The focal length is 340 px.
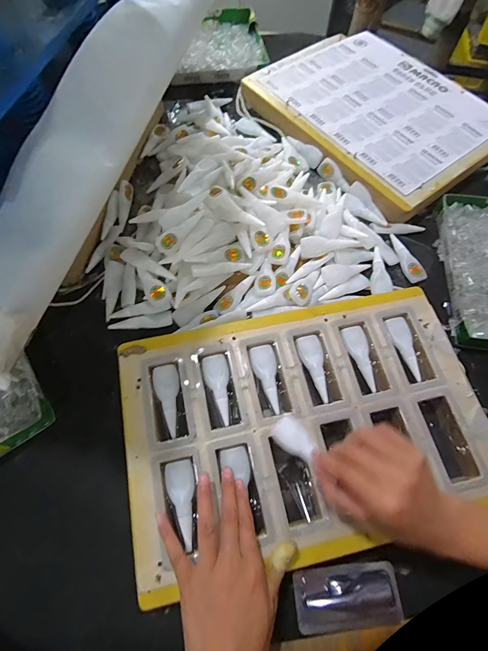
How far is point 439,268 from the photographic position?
532mm

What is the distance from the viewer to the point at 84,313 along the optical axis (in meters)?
0.486

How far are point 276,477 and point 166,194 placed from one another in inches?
17.38

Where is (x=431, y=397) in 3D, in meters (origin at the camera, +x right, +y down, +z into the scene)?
(0.227, 0.088, 0.411)

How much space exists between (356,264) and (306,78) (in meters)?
0.416

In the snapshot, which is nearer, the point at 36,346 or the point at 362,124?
the point at 36,346

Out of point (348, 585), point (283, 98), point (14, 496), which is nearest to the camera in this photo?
point (348, 585)

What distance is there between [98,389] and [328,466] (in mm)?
346

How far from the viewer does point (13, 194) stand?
349mm

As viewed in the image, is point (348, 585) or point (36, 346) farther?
point (36, 346)

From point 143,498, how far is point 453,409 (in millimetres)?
370

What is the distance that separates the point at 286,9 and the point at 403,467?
244.4cm

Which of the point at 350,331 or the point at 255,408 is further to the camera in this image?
the point at 350,331

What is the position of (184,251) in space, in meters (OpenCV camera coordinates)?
(-0.084, -0.105, 0.476)

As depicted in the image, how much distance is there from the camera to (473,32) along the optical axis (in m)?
1.847

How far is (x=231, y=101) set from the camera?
66.6 cm

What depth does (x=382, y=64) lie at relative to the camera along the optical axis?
2.230 ft

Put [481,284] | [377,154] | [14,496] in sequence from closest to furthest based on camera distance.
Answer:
[14,496]
[481,284]
[377,154]

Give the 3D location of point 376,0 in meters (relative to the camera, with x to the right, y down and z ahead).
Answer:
(0.564, -1.380, 1.436)

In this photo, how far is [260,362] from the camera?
42.7cm

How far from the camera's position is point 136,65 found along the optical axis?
0.420m

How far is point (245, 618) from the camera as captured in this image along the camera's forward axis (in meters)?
0.284

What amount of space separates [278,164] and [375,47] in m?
0.412
